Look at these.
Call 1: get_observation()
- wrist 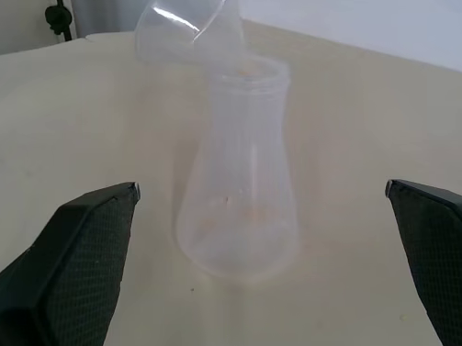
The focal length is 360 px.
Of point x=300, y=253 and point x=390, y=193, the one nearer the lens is point x=390, y=193.
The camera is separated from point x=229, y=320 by 187 millimeters.
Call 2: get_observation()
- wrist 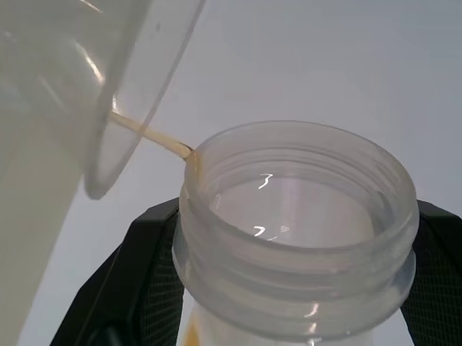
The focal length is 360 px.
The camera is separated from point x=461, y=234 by 71 millimeters.
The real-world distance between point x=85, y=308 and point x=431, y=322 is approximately 66 millimeters.
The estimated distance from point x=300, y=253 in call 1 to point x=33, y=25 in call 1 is 907 millimeters.
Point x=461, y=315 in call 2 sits 62 millimeters from the camera.
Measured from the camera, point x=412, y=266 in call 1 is 88 millimeters away.
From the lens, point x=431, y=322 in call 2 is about 71 millimeters away.
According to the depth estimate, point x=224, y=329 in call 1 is 182 millimeters from the camera.
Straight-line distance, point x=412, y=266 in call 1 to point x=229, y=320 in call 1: 122 millimeters.
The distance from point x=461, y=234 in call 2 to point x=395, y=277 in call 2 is 16 millimeters.
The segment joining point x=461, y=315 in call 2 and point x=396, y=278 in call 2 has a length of 14 millimeters.
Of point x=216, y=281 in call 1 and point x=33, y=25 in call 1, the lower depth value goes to point x=216, y=281 in call 1.
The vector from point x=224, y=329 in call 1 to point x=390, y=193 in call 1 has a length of 119 millimeters.
